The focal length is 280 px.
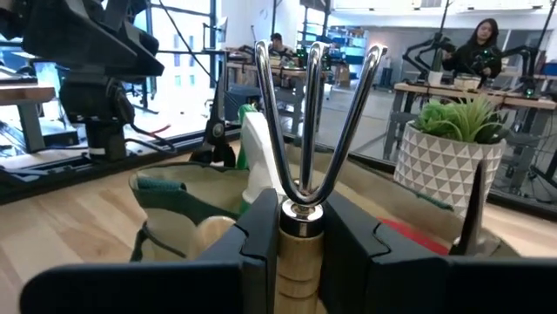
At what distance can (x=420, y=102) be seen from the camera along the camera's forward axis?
326.6 cm

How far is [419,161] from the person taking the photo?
15.76 inches

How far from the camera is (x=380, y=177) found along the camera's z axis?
0.19 metres

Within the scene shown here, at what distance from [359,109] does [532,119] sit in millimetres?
3383

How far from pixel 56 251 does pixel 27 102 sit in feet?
3.75

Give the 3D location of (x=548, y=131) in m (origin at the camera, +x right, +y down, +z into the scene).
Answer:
(2.437, -0.203, 2.508)

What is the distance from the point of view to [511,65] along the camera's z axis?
2.88 meters

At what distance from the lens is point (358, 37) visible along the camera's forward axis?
487.6 cm

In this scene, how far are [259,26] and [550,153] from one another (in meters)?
4.24

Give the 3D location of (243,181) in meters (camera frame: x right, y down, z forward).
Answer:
(-0.023, 0.019, 0.197)

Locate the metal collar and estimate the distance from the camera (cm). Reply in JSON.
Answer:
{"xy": [300, 228], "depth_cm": 8.6}

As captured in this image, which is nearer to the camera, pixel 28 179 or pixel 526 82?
pixel 28 179

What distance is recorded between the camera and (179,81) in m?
4.86

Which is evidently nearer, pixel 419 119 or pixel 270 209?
pixel 270 209

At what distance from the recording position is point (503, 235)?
1.271ft

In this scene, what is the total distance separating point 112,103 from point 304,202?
455mm

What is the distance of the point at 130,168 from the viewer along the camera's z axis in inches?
19.60

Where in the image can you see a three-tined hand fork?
[306, 114]

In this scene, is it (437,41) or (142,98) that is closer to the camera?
(437,41)
